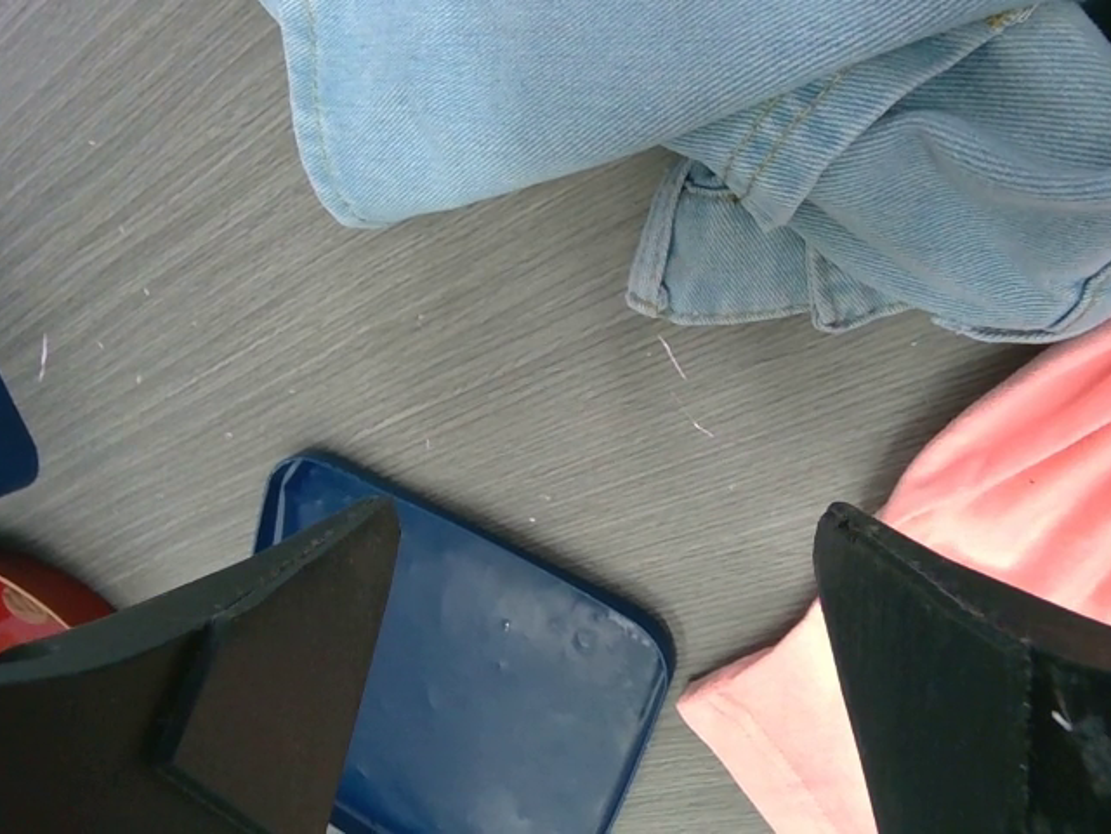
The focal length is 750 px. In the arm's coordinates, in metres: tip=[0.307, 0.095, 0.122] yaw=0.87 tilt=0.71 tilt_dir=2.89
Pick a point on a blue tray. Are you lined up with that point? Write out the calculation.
Blue tray: at (523, 664)
Spot straight below the gripper: (723, 404)
Offset right in the image ≈ -0.078 m
Offset up in the image ≈ -0.113 m
Image right, in the arm's axes = (cos(yaw), sin(yaw)) = (cos(0.87), sin(0.87)) = (0.645, 0.764)
Image up, in the arm's axes = (-sin(yaw), cos(yaw)) = (-0.764, 0.645)
Move = offset right · image right + offset up · image up = -0.078 · (0.645, 0.764) + (-0.113) · (-0.764, 0.645) = (0.036, -0.132) m
Target = tip + move = (0.307, 0.095) + (0.036, -0.132) = (0.343, -0.037) m
Distance to move = √(0.036² + (-0.132)²) = 0.137 m
Lined up (within 0.02 m)? 0.137 ≥ 0.02, so no
